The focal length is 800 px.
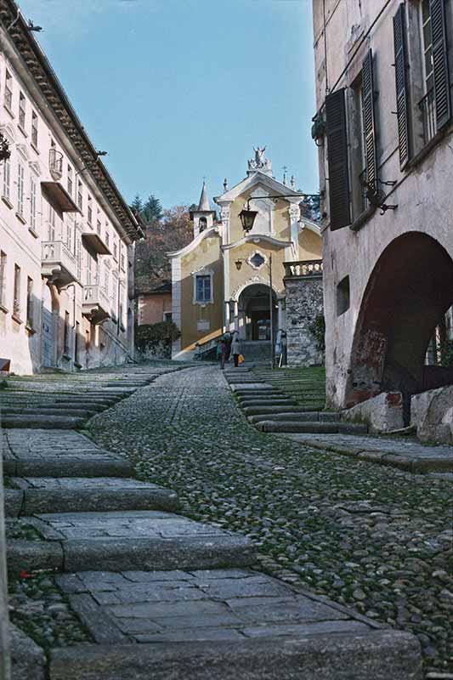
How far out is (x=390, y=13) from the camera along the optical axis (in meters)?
10.5

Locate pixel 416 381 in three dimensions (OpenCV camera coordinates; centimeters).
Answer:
(290, 63, 1228)

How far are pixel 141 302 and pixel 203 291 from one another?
27.1ft

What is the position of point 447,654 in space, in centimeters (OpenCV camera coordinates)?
(81, 116, 295)

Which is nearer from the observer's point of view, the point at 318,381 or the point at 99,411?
the point at 99,411

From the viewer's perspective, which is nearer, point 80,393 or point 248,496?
point 248,496

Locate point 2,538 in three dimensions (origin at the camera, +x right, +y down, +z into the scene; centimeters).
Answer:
(-56, 49, 199)

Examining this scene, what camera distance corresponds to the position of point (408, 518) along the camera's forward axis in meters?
4.80

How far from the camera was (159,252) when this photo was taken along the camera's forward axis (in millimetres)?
66812

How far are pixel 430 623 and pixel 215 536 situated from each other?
1346 mm

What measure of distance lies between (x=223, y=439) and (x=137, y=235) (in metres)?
34.6

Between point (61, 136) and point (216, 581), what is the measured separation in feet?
88.7

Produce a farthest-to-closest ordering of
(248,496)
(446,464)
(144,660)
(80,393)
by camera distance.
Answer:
(80,393)
(446,464)
(248,496)
(144,660)

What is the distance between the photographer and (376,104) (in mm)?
11055

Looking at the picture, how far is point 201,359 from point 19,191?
72.2 feet

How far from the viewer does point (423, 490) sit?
5.73 meters

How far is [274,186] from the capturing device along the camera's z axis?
150 ft

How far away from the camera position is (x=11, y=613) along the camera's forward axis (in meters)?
3.10

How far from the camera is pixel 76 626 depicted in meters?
2.97

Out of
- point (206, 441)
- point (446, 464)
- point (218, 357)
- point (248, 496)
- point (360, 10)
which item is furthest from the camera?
point (218, 357)

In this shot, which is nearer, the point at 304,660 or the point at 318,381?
the point at 304,660

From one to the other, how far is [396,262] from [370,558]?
7415 millimetres

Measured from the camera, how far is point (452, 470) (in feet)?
21.8
